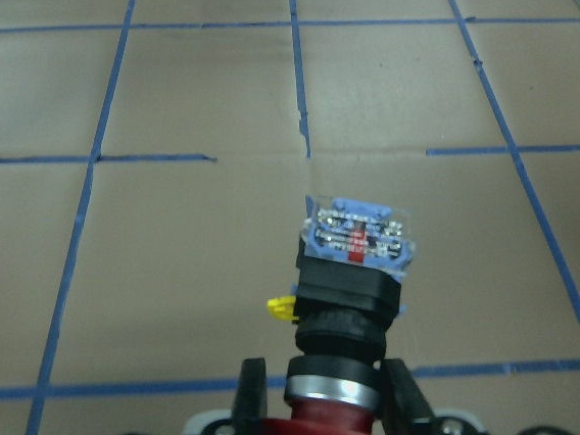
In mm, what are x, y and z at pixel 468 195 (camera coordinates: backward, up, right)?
(-526, 24, 198)

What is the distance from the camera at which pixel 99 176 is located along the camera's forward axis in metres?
0.536

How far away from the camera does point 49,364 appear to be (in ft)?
1.361

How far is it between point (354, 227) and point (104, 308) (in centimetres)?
34.9

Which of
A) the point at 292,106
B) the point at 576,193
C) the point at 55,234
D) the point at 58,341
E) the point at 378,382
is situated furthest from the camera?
the point at 292,106

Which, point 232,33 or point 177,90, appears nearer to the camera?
point 177,90

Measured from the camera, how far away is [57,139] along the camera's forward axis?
56.8 centimetres

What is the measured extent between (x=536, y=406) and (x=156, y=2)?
2.397ft

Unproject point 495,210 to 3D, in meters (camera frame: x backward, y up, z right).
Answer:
(-0.514, 0.007, 0.223)

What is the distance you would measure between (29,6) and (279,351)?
0.670 meters

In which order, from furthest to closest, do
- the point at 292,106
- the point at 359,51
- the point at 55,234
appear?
1. the point at 359,51
2. the point at 292,106
3. the point at 55,234

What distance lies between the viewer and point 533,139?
575 mm

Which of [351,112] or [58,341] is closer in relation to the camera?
[58,341]

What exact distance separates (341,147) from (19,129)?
0.395 meters

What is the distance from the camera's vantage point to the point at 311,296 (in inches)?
6.13

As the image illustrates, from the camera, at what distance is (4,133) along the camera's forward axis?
0.573m

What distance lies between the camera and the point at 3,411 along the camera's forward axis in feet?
1.287

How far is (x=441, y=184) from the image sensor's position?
1.751 feet

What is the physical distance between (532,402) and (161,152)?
455mm

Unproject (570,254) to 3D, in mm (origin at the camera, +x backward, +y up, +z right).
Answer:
(-483, -38, 287)

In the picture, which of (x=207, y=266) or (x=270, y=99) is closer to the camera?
(x=207, y=266)

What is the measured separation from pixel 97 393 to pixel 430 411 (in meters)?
0.357

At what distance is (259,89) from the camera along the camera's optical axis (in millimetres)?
622
